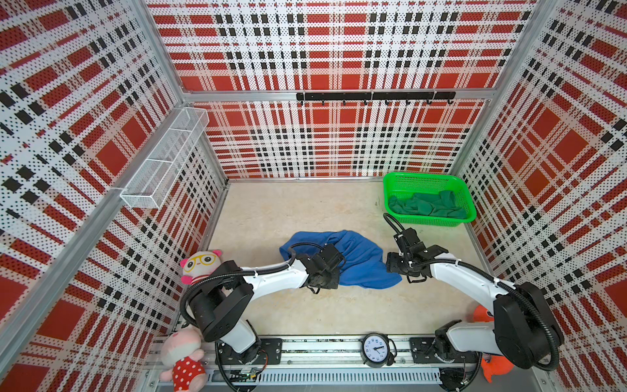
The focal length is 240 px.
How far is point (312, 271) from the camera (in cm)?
61.5
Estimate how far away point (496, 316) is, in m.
0.44
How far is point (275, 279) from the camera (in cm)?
52.5
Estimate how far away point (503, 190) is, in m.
0.91
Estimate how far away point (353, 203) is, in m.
1.15
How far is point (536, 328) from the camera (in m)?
0.43
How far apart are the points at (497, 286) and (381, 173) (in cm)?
86.4
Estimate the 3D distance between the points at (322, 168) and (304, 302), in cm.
67.5
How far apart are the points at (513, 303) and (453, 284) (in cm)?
14.0
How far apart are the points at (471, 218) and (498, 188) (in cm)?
15.1
